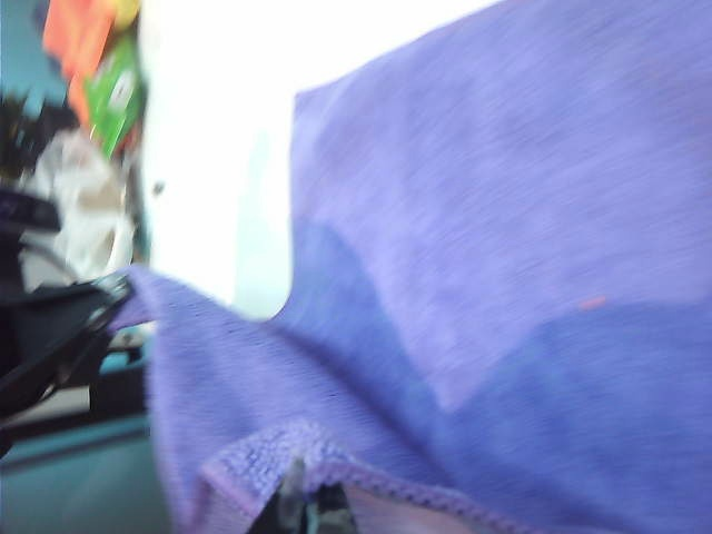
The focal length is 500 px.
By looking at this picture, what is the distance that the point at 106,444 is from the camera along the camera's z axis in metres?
3.156

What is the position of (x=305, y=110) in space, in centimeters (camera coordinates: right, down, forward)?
(-3.6, -9.7, 31.6)

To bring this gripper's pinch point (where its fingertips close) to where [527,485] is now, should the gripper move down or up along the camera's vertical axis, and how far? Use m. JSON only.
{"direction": "down", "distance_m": 0.043}

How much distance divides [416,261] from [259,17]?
0.781 feet

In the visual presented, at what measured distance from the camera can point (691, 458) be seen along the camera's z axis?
0.467 ft

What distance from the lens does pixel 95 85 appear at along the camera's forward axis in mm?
687

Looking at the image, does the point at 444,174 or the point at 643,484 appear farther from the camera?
the point at 444,174

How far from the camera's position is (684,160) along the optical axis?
5.43 inches

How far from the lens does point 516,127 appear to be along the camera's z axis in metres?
0.183

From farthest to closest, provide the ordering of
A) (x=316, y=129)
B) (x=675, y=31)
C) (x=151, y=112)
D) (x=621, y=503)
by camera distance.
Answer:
(x=151, y=112)
(x=316, y=129)
(x=621, y=503)
(x=675, y=31)

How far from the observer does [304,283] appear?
0.338 m

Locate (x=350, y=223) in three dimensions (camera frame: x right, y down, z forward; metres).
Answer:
(-0.006, -0.024, 0.281)

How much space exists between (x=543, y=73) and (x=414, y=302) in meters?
0.113

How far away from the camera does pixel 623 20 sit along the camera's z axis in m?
0.148

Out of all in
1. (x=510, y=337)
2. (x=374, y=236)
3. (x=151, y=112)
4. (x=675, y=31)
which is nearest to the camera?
(x=675, y=31)

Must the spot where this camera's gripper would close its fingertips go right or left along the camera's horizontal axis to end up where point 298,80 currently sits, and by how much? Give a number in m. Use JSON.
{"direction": "left", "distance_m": 0.031}

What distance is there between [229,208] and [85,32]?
441mm

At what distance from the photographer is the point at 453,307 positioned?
0.719 ft

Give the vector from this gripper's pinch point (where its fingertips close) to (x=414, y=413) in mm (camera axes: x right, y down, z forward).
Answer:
(33, 33, 143)

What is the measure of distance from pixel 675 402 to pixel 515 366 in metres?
0.057

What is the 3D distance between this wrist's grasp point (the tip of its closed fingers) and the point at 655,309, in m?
0.110

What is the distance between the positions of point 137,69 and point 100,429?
9.882ft

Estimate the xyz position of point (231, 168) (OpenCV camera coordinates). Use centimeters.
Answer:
(-11.3, -8.4, 43.9)

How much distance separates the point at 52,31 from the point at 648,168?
0.830m

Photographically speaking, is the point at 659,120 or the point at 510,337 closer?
the point at 659,120

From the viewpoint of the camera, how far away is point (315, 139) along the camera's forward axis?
1.007 feet

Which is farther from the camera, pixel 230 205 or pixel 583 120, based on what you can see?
pixel 230 205
